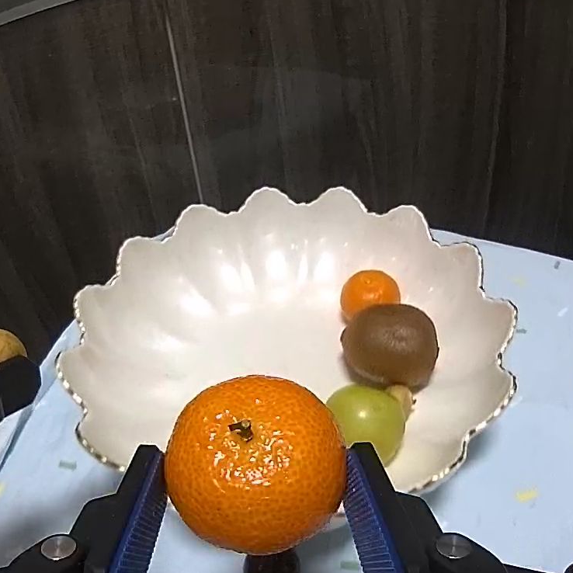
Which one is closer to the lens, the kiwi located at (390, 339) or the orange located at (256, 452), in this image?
orange
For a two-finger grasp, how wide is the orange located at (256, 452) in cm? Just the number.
4.3
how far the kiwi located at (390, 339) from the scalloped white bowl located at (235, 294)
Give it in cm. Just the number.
14.9
